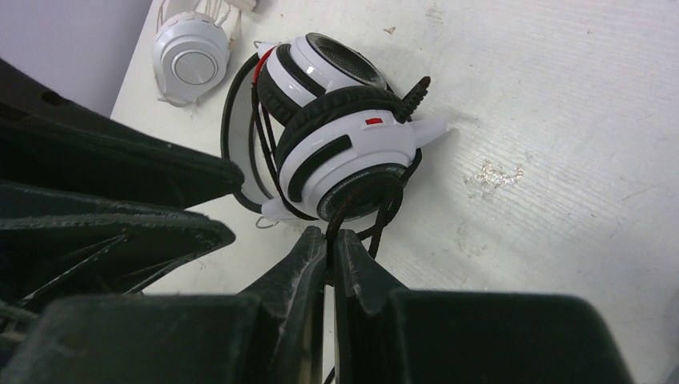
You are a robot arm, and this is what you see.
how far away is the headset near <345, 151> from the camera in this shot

7.9 in.

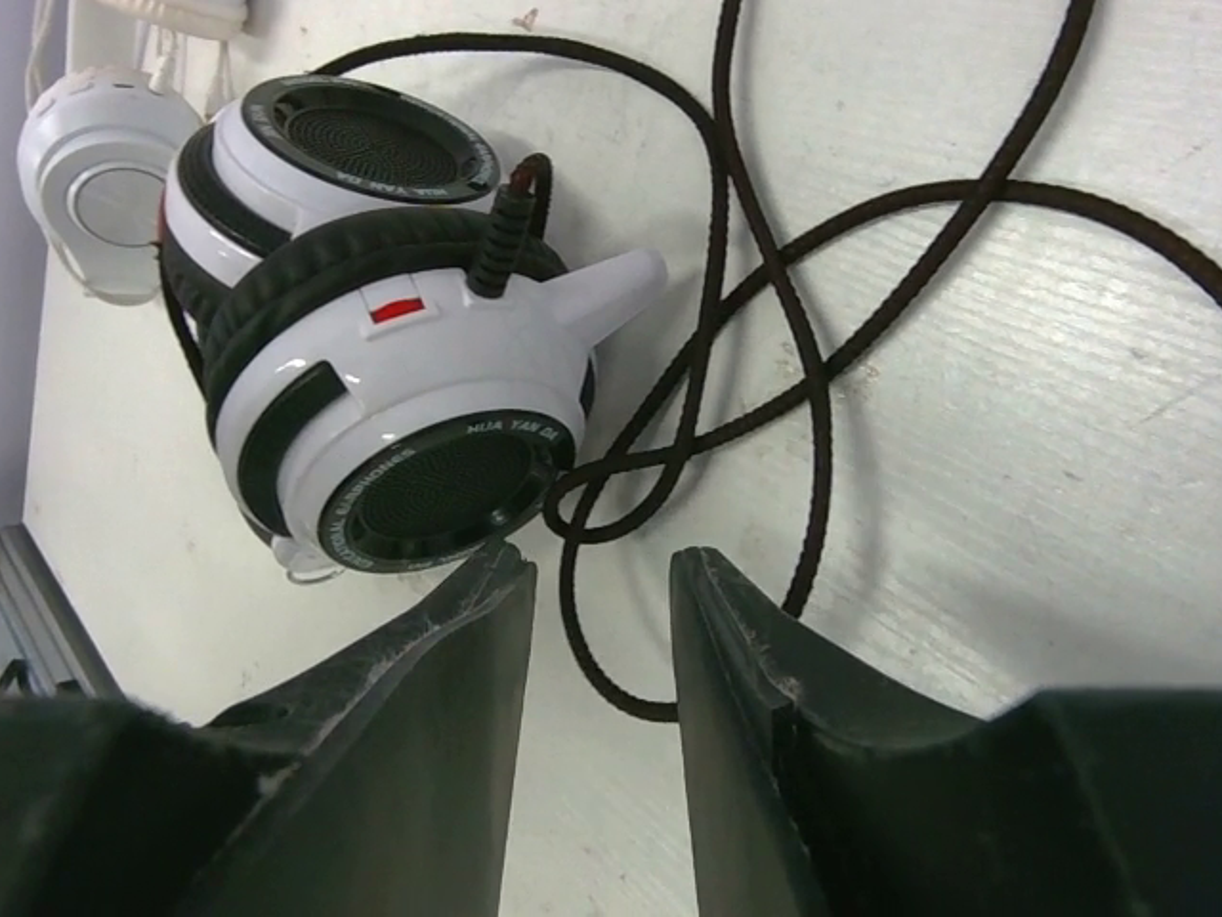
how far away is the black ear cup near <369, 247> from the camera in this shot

6.9 in.

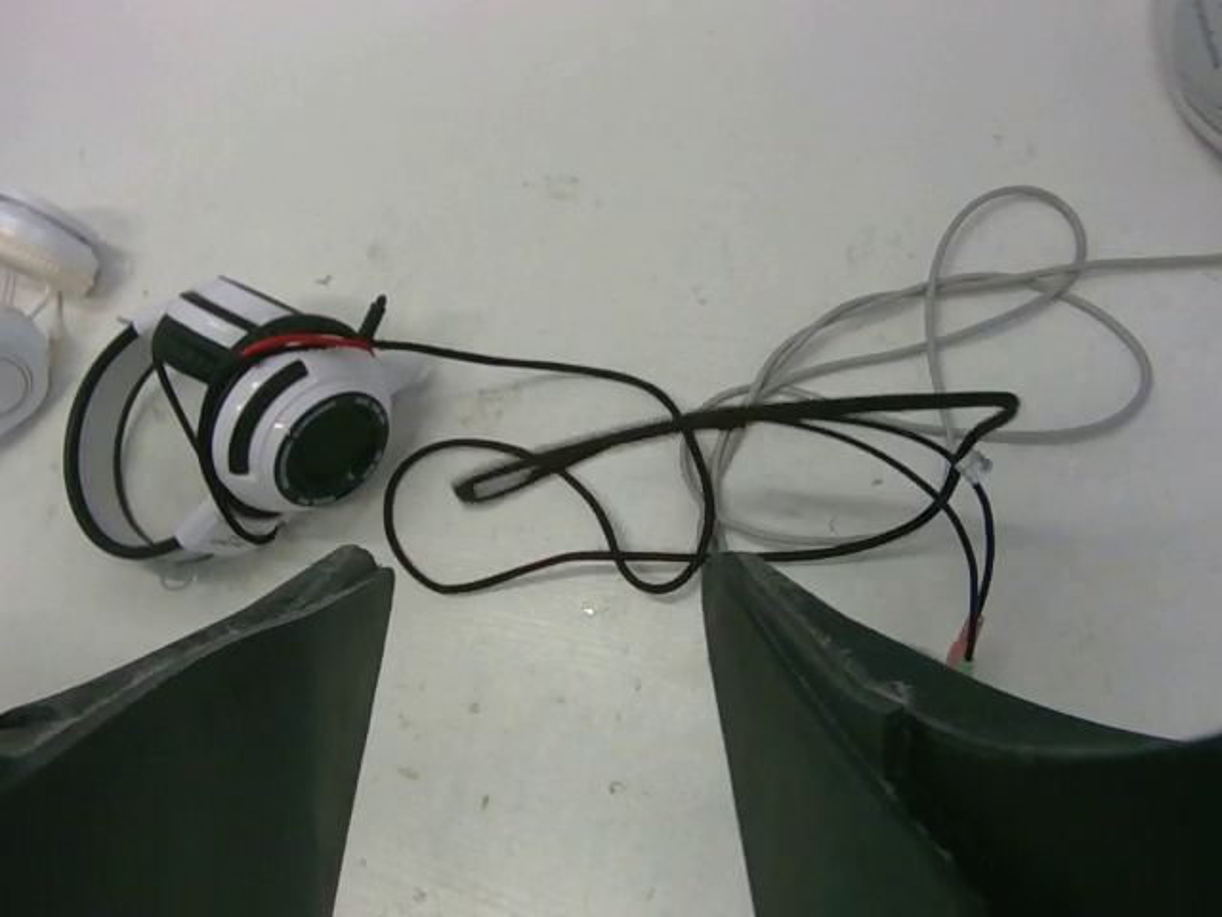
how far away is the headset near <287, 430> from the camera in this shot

15.2 in.

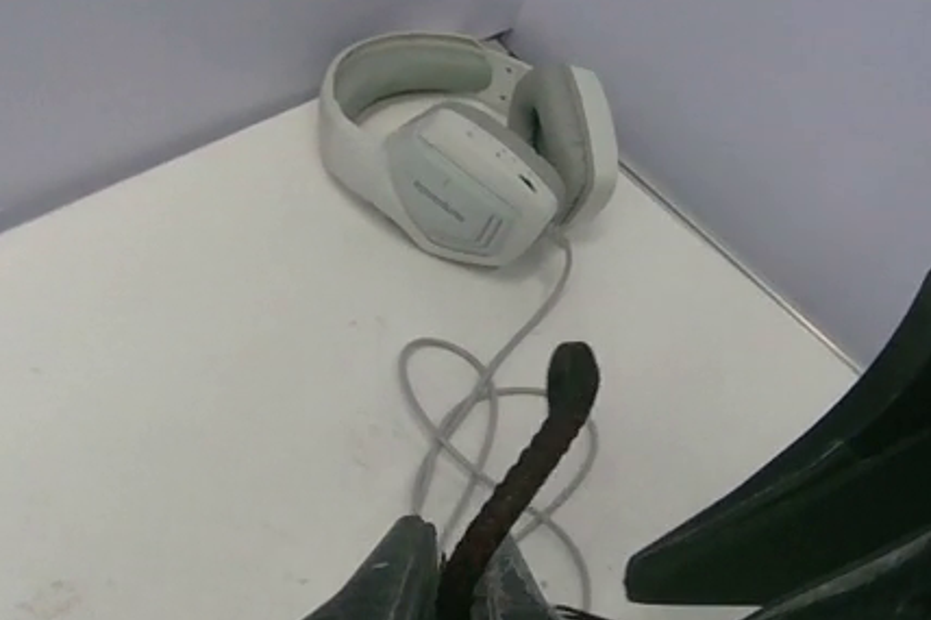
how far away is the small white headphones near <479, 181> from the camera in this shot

22.3 in.

